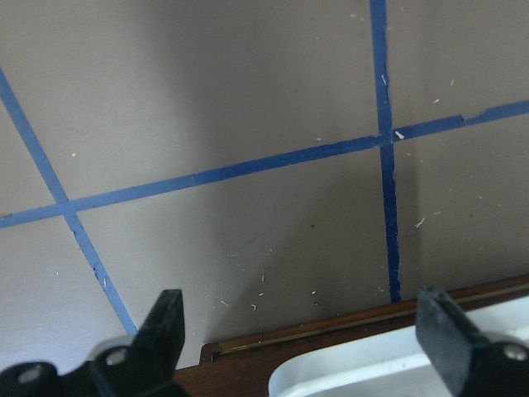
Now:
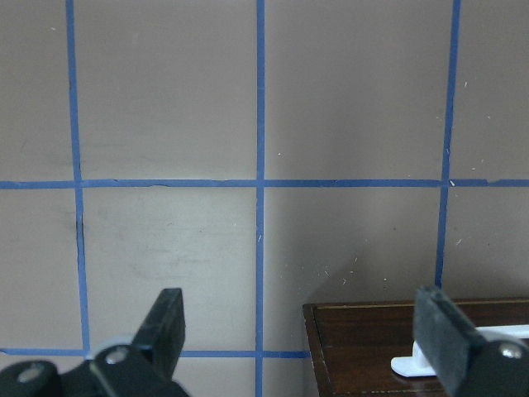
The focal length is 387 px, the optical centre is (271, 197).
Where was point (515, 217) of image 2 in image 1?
[515, 167]
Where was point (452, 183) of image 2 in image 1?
[399, 134]
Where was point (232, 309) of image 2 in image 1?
hidden
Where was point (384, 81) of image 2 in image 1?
out of view
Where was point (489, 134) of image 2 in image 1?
[464, 27]
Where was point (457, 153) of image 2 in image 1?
[403, 79]
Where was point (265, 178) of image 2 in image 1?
[72, 197]
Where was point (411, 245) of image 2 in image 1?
[343, 242]
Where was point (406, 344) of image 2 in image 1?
out of view
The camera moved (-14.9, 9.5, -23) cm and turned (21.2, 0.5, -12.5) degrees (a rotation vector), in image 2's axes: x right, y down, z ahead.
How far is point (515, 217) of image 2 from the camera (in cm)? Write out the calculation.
Same point in image 1: (515, 167)
Lens distortion: small
Corrected for the turn = (515, 167) rotated by (-21.2, -0.5, 12.5) degrees = (511, 370)
Disparity in y = 370 − 217 = 153 px
Pixels from centre = 370 − 197 = 173 px
Depth = (focal length × move down − pixels from centre × move ahead) / disparity = (387 × 9.5 − 173 × (-23)) / 153 = (3676.5 − (-3979)) / 153 = 7655.5 / 153 = 50.0 cm
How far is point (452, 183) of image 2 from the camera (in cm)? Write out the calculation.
Same point in image 1: (399, 134)
Lens distortion: small
Corrected for the turn = (399, 134) rotated by (-21.2, -0.5, 12.5) degrees = (393, 308)
Disparity in y = 308 − 183 = 125 px
Pixels from centre = 308 − 197 = 111 px
Depth = (focal length × move down − pixels from centre × move ahead) / disparity = (387 × 9.5 − 111 × (-23)) / 125 = (3676.5 − (-2553)) / 125 = 6229.5 / 125 = 49.8 cm
